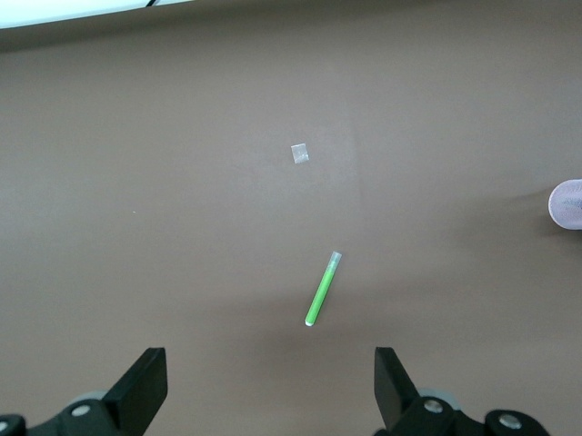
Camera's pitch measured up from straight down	4 degrees
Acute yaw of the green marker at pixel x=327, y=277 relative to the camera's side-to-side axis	68 degrees
